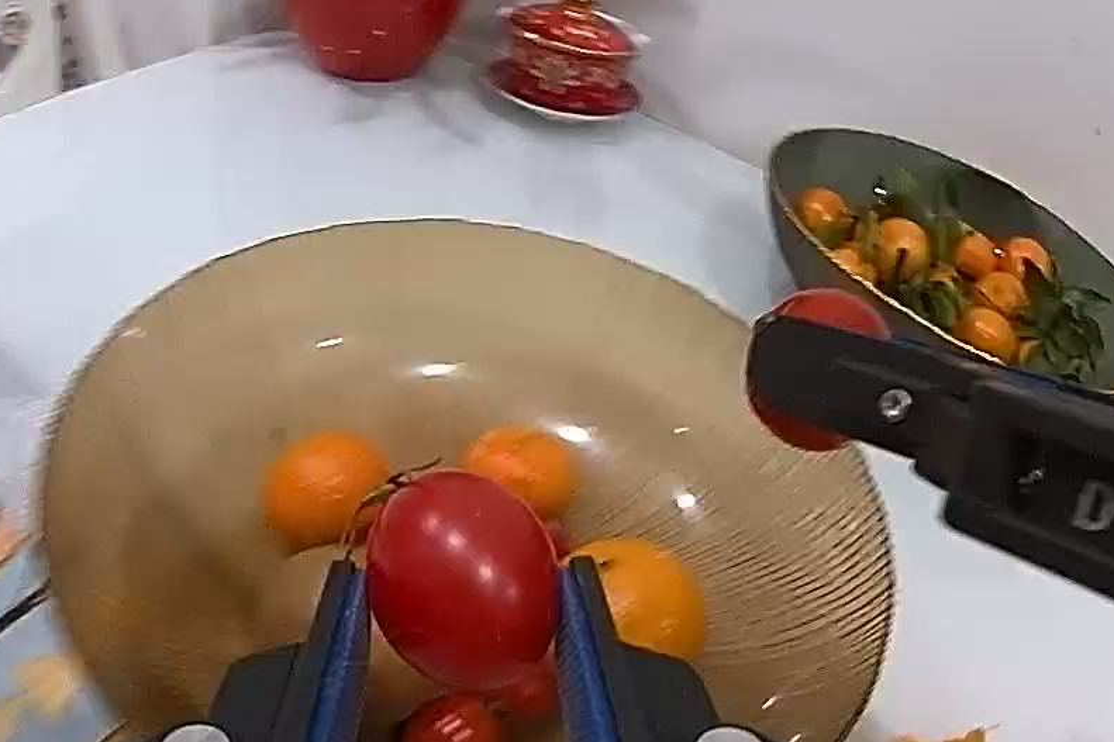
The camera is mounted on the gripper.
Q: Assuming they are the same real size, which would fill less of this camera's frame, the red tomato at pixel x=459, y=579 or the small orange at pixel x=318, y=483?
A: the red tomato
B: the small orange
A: B
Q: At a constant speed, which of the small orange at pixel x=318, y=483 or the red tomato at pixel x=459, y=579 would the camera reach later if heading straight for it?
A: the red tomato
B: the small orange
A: B
